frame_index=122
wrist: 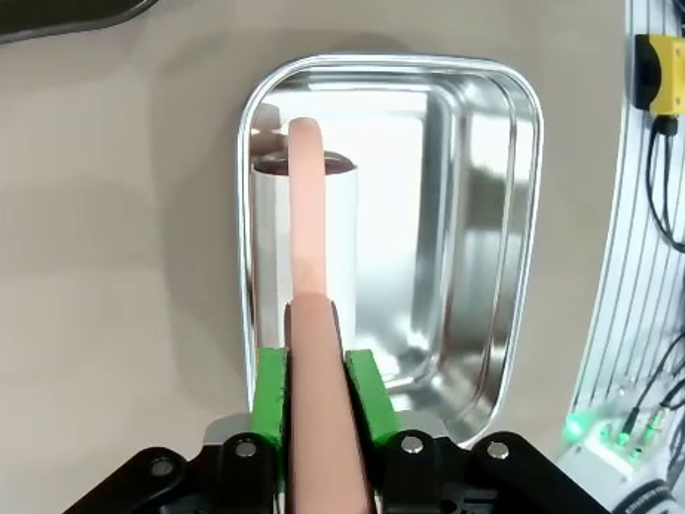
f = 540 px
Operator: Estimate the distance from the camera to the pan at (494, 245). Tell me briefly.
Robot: The camera is 253 mm from the pan at (494, 245).
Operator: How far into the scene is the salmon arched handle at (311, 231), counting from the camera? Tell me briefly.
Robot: Estimated at 178 mm.
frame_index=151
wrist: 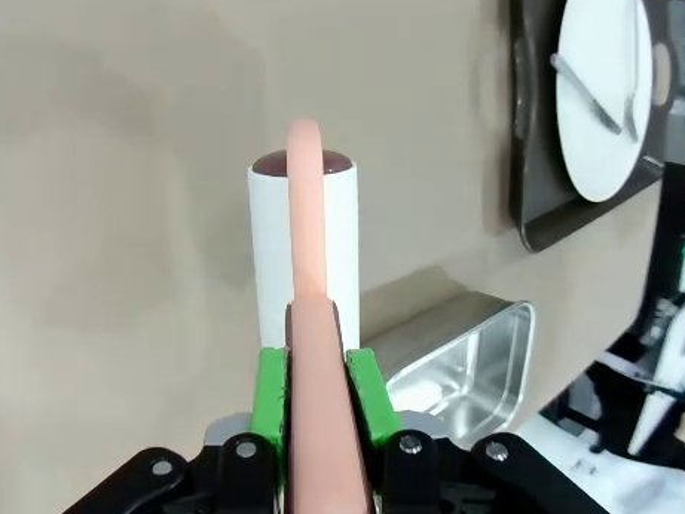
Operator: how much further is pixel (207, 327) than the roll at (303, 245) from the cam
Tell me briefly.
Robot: Pixel (207, 327) sits 121 mm further back.
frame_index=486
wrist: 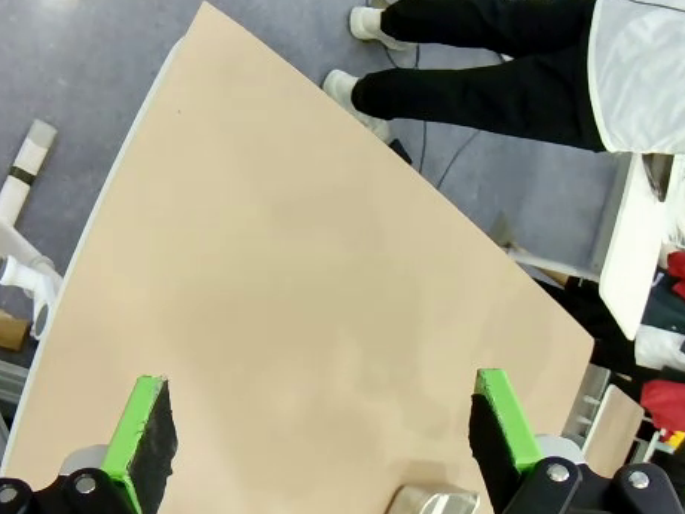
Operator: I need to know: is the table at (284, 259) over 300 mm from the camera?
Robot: Yes
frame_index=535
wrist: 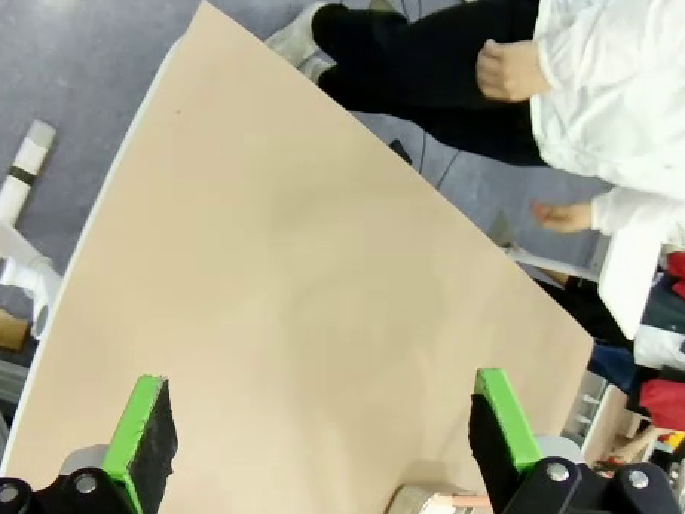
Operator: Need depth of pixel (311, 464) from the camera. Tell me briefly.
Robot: 566 mm from the camera.
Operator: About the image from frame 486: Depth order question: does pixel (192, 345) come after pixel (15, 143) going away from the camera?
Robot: No
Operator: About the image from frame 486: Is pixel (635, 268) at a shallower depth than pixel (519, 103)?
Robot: No
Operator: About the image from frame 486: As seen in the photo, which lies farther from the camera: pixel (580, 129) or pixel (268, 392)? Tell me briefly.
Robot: Farther: pixel (580, 129)
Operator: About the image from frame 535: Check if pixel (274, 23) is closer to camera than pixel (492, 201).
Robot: Yes
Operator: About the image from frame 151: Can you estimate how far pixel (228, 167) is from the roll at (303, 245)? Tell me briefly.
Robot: Roughly 123 mm in a straight line.
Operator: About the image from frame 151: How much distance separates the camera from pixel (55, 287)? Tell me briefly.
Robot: That's 237 mm.
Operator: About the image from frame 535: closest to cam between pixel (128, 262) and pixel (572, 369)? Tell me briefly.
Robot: It looks like pixel (128, 262) is nearer.
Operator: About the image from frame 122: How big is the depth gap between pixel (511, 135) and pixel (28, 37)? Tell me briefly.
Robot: Roughly 67 mm.
